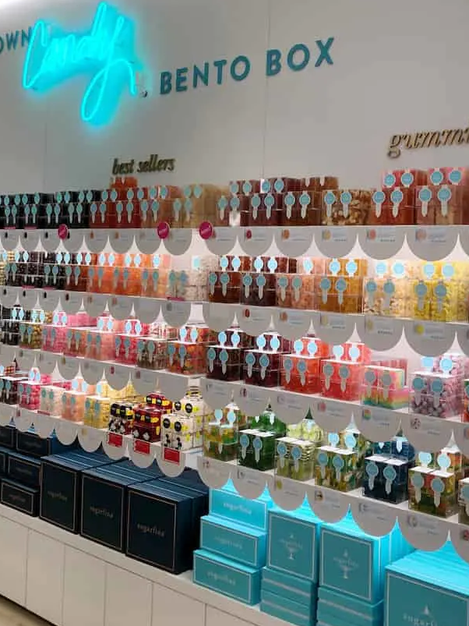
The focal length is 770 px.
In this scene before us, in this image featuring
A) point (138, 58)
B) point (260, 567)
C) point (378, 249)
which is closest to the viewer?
point (378, 249)

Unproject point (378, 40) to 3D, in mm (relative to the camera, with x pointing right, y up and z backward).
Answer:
(552, 1044, -2913)

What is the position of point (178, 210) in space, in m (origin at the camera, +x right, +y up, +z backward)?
(-0.23, 0.43, -3.21)

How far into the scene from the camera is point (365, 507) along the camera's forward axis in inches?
103

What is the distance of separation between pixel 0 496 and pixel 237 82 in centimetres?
254

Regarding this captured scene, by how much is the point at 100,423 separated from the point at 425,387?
66.8 inches

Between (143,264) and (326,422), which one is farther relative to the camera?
(143,264)

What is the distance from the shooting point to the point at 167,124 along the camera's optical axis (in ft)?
12.1

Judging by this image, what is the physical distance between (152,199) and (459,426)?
63.5 inches

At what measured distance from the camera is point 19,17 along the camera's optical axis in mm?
4500

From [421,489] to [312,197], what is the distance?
1.05 m

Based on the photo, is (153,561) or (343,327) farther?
(153,561)

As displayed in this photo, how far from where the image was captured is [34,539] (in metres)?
3.97

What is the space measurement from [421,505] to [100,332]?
1.72 m

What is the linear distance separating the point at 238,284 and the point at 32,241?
4.62 ft

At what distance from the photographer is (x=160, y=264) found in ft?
11.4

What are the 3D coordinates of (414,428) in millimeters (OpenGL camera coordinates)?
(563, -358, -2461)

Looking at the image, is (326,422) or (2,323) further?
(2,323)

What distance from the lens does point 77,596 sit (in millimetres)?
3735

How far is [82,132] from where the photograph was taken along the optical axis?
4108mm

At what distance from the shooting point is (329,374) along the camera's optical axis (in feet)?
8.96

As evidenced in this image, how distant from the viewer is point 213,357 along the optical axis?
302 centimetres

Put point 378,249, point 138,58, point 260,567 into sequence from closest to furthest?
point 378,249
point 260,567
point 138,58
